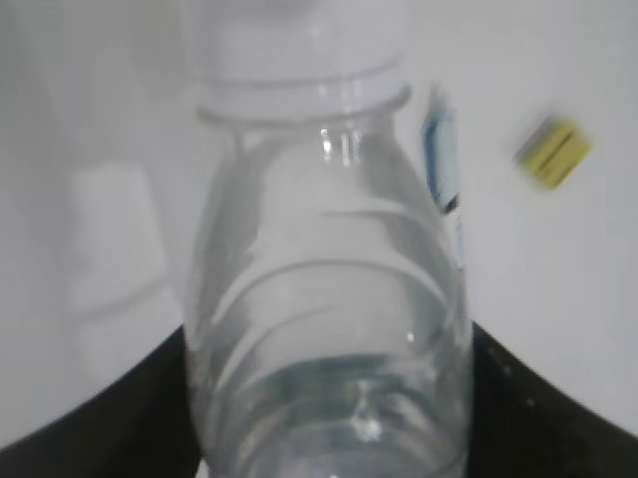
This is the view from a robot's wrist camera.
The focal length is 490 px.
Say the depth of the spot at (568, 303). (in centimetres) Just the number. 28.8
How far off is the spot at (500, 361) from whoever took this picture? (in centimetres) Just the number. 9.4
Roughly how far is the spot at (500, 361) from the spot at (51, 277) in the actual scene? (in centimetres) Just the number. 24.9
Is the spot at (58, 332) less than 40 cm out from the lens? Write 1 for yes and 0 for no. 1
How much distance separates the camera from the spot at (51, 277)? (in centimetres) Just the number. 26.7
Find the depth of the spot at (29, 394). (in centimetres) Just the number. 27.9
